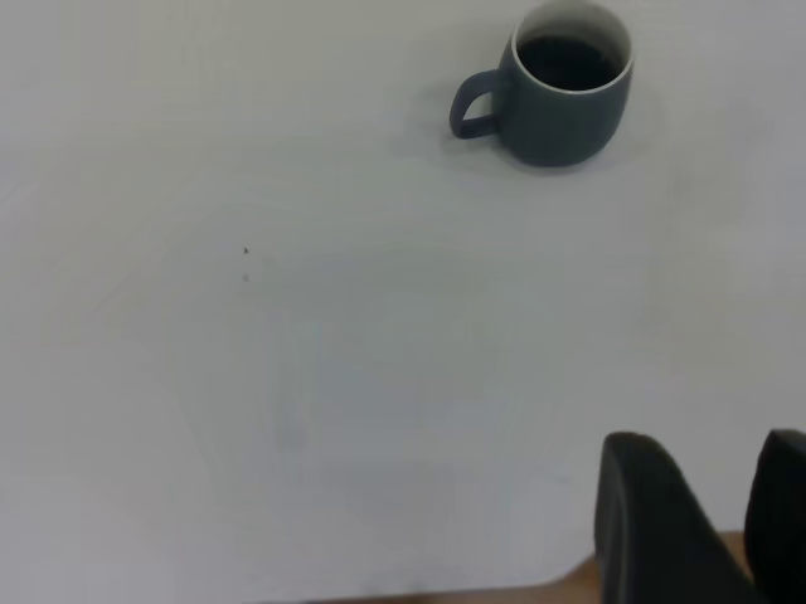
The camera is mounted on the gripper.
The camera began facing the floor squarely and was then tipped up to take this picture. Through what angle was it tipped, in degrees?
about 22 degrees
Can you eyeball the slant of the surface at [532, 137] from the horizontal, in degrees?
about 86 degrees
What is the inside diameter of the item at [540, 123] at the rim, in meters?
about 0.07 metres
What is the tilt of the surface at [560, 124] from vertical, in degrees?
about 6 degrees
